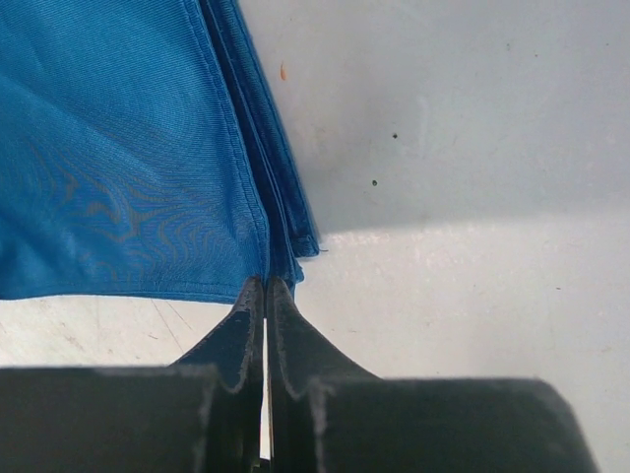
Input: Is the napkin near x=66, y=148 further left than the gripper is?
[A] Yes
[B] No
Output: A
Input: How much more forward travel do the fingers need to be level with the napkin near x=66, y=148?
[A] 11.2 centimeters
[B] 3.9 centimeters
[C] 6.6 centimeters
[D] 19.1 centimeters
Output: C
